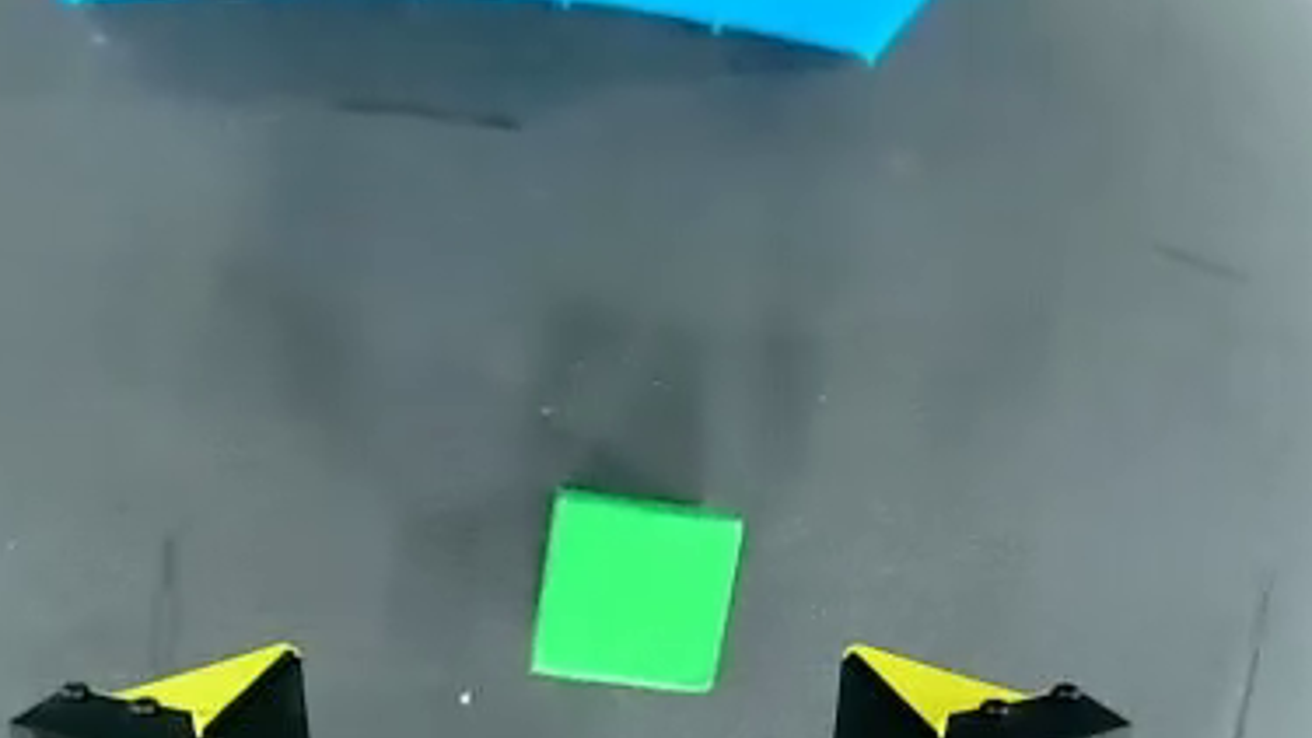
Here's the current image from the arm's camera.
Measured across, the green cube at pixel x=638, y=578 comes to 2.8 cm.
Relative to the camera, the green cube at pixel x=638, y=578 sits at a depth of 11.0 cm.
